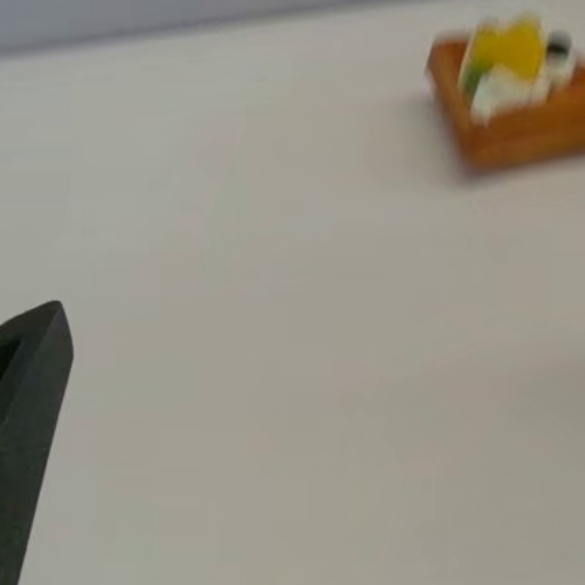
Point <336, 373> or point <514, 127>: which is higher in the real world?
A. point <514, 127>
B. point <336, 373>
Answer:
A
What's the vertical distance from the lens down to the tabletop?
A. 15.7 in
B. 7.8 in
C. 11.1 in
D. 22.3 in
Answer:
C
